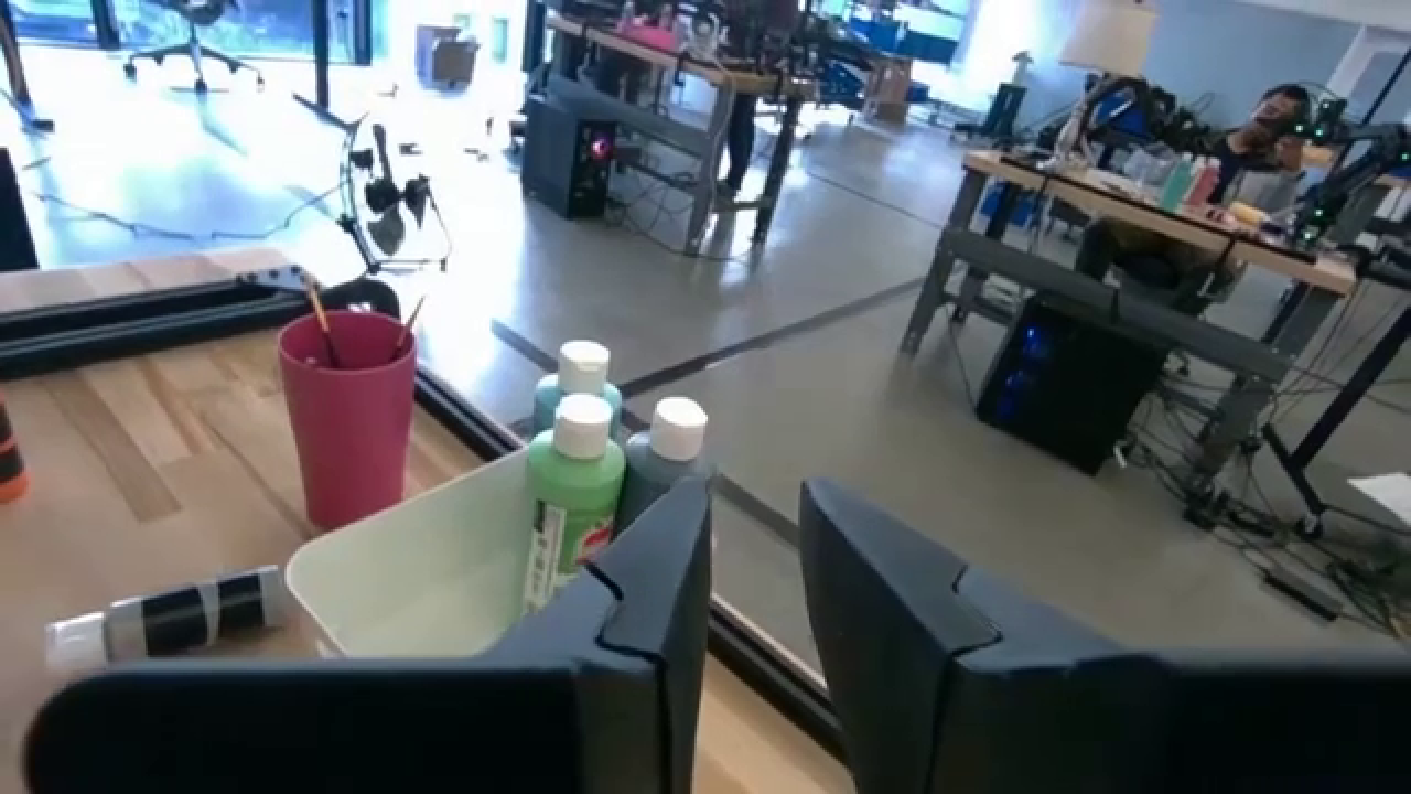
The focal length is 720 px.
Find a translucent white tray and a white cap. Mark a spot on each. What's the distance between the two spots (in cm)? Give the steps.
Translucent white tray: pixel (408, 581), depth ≈ 41.2 cm
White cap: pixel (677, 420), depth ≈ 36.1 cm
Difference across the image ≈ 18.3 cm
Depth difference = 41.2 − 36.1 = 5.1 cm
Distance = √(difference across the image² + depth difference²) = √(18.3² + 5.1²) = 19.0 cm
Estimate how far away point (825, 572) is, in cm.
9.6
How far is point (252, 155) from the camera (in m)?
3.315
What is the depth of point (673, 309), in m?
2.936
